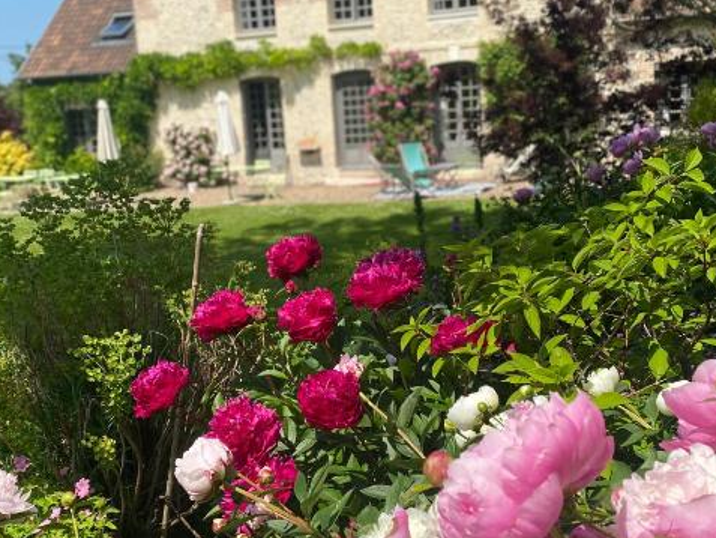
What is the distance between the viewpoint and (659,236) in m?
2.22

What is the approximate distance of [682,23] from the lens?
10763mm

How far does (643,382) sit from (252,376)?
3.81ft

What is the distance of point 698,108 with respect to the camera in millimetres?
6207

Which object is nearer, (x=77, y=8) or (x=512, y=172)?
(x=512, y=172)

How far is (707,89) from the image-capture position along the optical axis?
21.6 feet

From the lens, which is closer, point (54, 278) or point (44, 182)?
point (54, 278)

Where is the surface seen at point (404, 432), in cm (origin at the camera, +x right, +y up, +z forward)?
(9, -33, 175)

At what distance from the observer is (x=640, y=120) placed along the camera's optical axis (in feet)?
26.4

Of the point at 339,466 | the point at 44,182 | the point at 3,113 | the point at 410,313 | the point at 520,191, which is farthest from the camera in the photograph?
the point at 3,113

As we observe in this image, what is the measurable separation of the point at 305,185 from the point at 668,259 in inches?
651

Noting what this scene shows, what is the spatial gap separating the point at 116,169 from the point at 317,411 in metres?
2.28

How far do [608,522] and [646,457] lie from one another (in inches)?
13.5

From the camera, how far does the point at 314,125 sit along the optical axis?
18.3 meters

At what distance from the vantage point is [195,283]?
288 cm

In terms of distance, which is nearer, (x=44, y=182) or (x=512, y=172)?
(x=512, y=172)

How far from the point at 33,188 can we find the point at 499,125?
13.5 m

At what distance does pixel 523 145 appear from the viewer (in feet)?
26.9

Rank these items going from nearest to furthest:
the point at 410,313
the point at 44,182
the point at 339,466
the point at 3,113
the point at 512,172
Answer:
1. the point at 339,466
2. the point at 410,313
3. the point at 512,172
4. the point at 44,182
5. the point at 3,113

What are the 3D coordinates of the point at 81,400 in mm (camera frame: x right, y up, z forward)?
(-980, -466, 3027)

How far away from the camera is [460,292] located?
2800 millimetres

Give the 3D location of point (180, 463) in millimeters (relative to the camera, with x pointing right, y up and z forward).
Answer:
(-307, -337, 1484)

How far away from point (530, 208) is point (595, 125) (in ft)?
12.5
